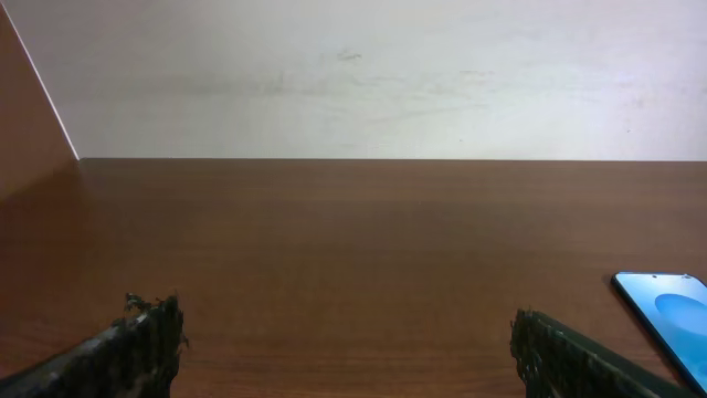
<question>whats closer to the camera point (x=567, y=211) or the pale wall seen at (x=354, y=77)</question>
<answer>Going with point (x=567, y=211).</answer>
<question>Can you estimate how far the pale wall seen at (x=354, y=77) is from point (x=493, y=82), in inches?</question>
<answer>Roughly 8.6 in.</answer>
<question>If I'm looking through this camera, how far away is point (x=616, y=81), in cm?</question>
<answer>That's 54.1 cm.</answer>
